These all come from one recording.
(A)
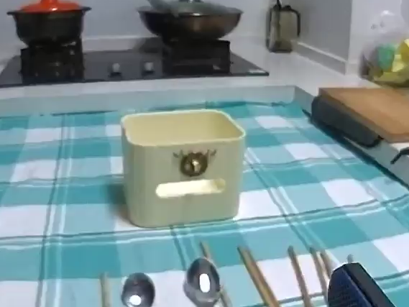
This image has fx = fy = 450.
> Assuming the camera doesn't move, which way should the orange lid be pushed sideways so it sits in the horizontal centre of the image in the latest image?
right
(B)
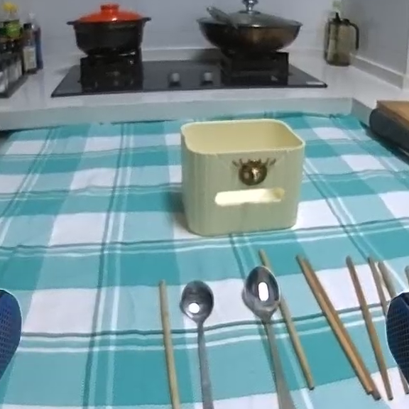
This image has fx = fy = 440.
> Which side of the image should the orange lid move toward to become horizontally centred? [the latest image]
right
